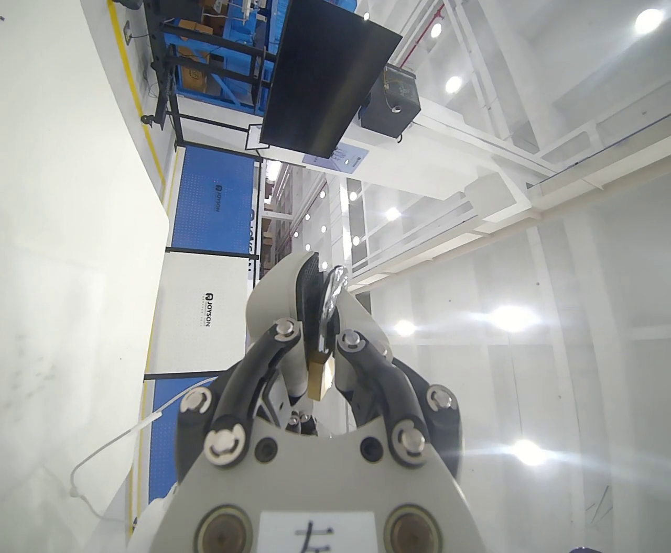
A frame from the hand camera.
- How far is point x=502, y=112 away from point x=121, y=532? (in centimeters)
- 976.2 cm
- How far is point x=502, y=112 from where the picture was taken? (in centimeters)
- 579.3 cm
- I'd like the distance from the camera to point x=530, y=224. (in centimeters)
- 493.7 cm
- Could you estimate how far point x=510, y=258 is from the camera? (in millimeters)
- 5689 mm
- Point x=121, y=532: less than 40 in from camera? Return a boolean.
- false
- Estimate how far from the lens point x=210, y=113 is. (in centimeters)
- 285.4 cm
